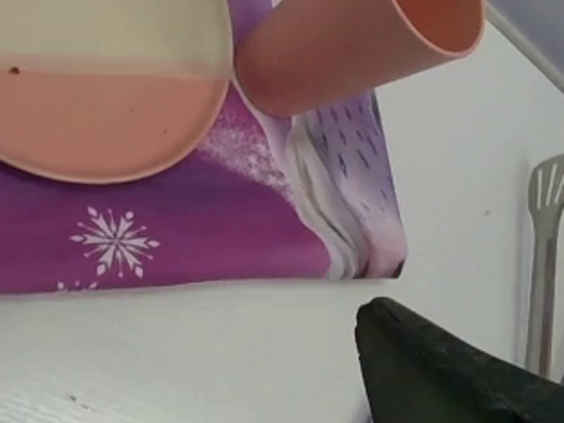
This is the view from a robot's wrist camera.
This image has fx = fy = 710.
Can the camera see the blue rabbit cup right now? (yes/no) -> No
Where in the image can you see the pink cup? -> (x=357, y=18)
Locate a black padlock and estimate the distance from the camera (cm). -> No black padlock in view
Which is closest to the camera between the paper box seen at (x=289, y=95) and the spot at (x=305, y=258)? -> Not in this picture
